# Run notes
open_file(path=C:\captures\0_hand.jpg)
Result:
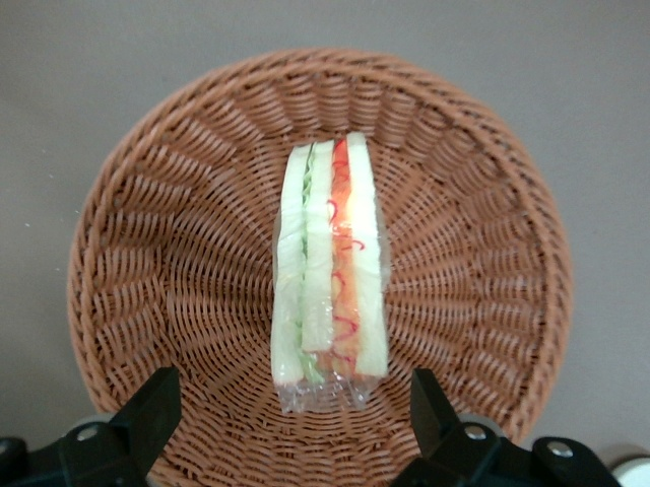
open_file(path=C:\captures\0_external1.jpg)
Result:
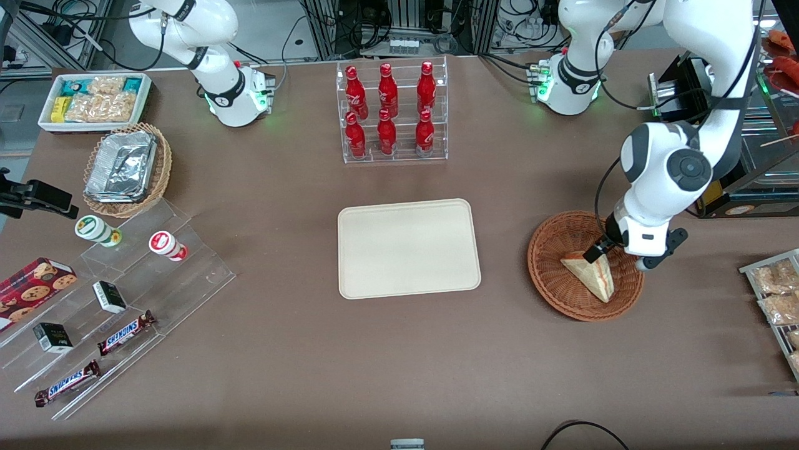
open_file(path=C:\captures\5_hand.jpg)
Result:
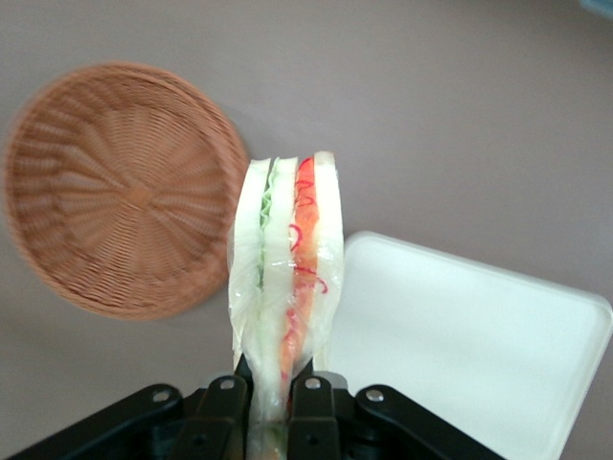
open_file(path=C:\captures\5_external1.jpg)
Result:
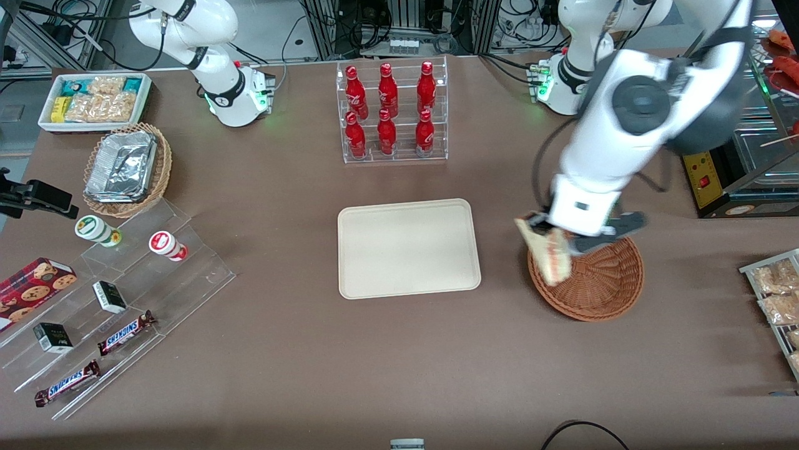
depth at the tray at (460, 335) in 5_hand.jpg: 50.2 cm
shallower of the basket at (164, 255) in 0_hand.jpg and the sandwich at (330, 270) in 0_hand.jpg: the sandwich
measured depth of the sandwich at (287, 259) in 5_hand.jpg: 14.9 cm
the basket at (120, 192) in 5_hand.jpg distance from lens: 46.4 cm
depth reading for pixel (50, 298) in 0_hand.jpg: 27.9 cm
